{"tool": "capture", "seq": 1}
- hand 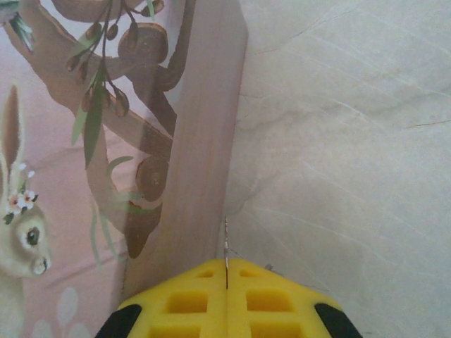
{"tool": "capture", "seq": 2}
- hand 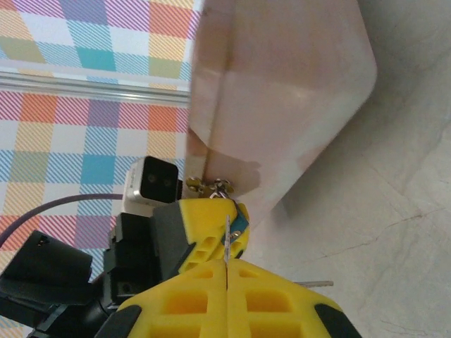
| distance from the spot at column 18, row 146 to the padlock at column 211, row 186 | 30.6 inches. |
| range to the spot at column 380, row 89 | 7.3 inches. |
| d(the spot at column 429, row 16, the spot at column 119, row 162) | 30.9 inches. |
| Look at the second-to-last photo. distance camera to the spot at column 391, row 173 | 5.0 inches. |
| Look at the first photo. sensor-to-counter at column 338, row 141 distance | 5.3 inches. |
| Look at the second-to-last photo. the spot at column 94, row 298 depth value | 2.6 inches. |
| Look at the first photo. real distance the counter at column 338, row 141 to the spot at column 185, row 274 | 3.8 inches. |
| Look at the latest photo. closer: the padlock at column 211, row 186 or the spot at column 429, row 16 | The spot at column 429, row 16. |
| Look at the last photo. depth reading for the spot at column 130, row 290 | 7.7 inches. |
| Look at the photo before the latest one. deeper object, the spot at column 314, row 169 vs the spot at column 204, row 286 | The spot at column 314, row 169. |
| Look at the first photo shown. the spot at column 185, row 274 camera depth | 3.1 inches. |
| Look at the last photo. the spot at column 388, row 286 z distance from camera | 6.8 inches. |
